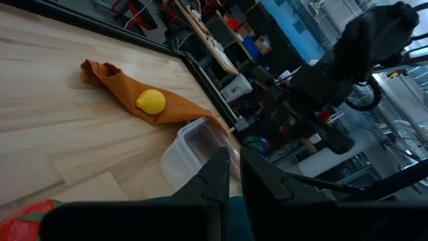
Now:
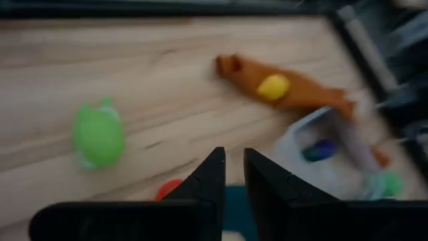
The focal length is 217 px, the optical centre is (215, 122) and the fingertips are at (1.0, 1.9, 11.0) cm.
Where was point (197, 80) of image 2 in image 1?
[58, 84]
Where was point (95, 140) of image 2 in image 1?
out of view
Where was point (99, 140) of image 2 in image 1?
out of view
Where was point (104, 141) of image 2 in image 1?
out of view
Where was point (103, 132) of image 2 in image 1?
out of view
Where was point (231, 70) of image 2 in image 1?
[106, 75]
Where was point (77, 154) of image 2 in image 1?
out of view
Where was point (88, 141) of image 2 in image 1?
out of view
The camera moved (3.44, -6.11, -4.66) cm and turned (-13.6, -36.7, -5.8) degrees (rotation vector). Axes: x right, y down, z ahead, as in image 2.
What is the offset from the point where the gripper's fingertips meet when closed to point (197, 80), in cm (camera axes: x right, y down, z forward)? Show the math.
In image 1: (58, 84)
Lens distortion: small
Corrected for the turn = (58, 84) rotated by (13.6, 36.7, 5.8) degrees = (220, 32)
Parallax in y = 32 - 80 = -48 px
Pixels from centre = 32 - 122 = -90 px
Depth = (focal length · move down - pixels from centre · move ahead) / parallax = (217 · (-6.11) - (-90) · (-4.66)) / (-48) = (-1325.87 - 419.4) / (-48) = -1745.27 / (-48) = 36.4 cm
Right of the camera = (x - centre x) · depth / focal length = (197 - 215) · 36.4 / 217 = -3.0 cm
Down from the camera = (y - centre y) · depth / focal length = (80 - 122) · 36.4 / 217 = -7.0 cm
From the fingertips = (right, down, depth) - fingertips = (-3.0, -7.0, 36.4) - (1.0, 1.9, 11.0) = (-4.0, -8.9, 25.4) cm
Between the fingers? no
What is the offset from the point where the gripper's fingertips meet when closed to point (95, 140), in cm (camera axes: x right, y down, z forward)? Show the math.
In image 1: out of view, so can't triangulate
Depth by eye ≈ 22.2 cm
Right of the camera = (x - centre x) · depth / focal length = (95 - 215) · 22.2 / 217 = -12.3 cm
Down from the camera = (y - centre y) · depth / focal length = (140 - 122) · 22.2 / 217 = 1.8 cm
From the fingertips = (right, down, depth) - fingertips = (-12.3, 1.8, 22.2) - (1.0, 1.9, 11.0) = (-13.3, -0.1, 11.2) cm
Between the fingers? no
